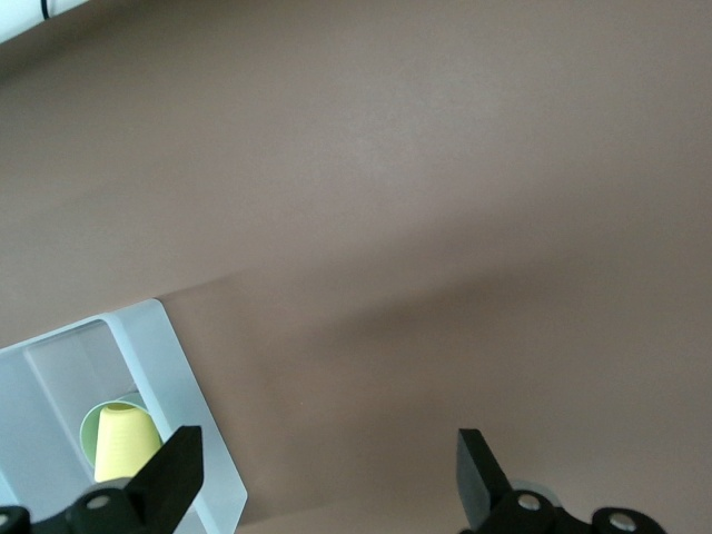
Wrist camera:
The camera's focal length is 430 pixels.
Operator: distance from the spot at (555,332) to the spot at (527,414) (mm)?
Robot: 107 mm
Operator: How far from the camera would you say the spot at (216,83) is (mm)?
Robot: 470 mm
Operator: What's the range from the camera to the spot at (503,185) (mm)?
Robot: 457 mm
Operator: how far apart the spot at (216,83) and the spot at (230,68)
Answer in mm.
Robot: 23 mm
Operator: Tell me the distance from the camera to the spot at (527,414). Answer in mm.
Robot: 510 mm
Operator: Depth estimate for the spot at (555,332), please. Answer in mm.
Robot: 484 mm
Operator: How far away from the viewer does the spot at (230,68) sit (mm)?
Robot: 465 mm
